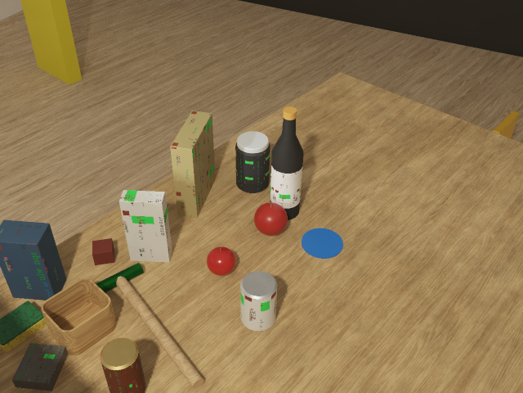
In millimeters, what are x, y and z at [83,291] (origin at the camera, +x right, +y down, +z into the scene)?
(-376, 202, 1193)

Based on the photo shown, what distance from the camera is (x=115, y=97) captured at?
3.181m

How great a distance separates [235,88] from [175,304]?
2230 millimetres

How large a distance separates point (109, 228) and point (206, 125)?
1.151 feet

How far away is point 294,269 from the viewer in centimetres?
130.5

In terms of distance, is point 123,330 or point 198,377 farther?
point 123,330

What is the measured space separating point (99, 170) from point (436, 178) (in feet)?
5.447

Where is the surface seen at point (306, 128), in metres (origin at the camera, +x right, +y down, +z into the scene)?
(0.142, -0.210, 1.758)

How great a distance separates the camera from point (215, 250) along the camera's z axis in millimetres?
1268

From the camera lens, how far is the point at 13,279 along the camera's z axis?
1.189 metres

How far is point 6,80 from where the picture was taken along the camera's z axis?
3.306 meters

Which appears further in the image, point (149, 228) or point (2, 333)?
point (149, 228)

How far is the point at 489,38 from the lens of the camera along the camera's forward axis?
3.666 m

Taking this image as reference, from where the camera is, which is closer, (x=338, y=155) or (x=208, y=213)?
(x=208, y=213)

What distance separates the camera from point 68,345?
1.101m

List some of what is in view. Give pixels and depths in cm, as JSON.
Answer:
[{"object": "coaster", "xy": [322, 243], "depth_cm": 136.6}]

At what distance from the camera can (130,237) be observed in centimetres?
127.0

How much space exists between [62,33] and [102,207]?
1200 mm
